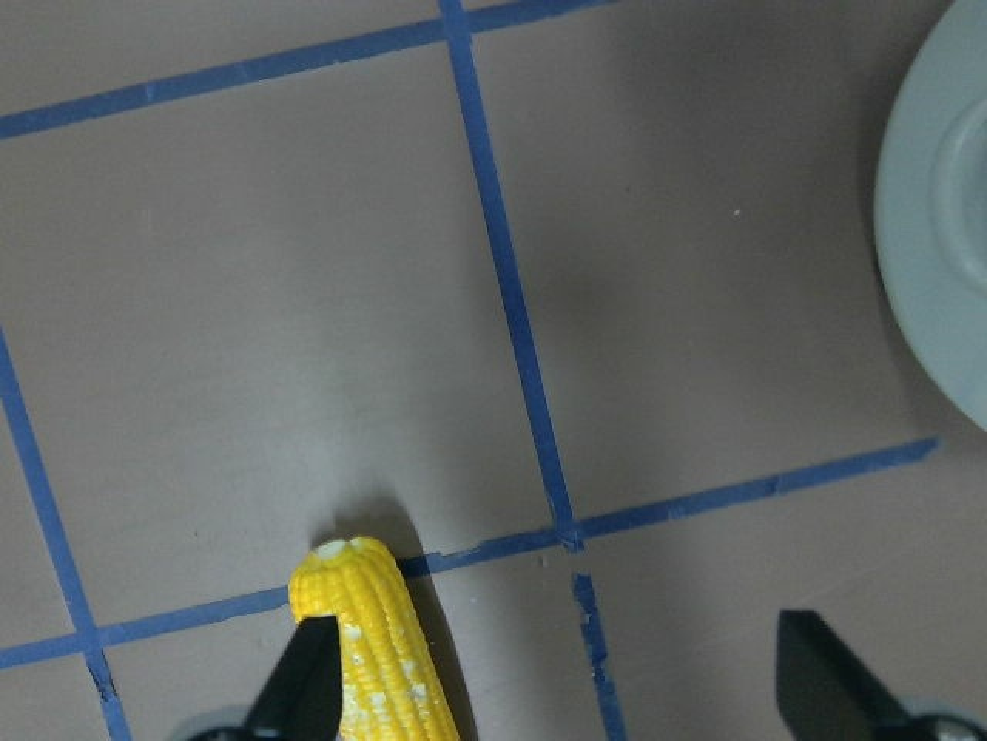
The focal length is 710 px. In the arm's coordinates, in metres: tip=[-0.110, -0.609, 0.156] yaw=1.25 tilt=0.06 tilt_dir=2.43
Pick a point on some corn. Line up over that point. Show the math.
Corn: pixel (350, 579)
Spot straight below the gripper: (518, 472)
Error right in the image ~ -0.073 m
Error up in the image ~ -0.035 m
Image right, in the arm's axes = (cos(yaw), sin(yaw)) = (cos(1.25), sin(1.25)) = (0.315, 0.949)
Image up, in the arm's axes = (-sin(yaw), cos(yaw)) = (-0.949, 0.315)
Move = error right * image right + error up * image up = -0.073 * (0.315, 0.949) + (-0.035) * (-0.949, 0.315) = (0.010, -0.080) m
Target = tip + move = (-0.110, -0.609) + (0.010, -0.080) = (-0.100, -0.689) m
Distance to move = sqrt(0.010**2 + (-0.080)**2) = 0.081 m
Lined up already (within 0.02 m)? 0.081 >= 0.02, so no
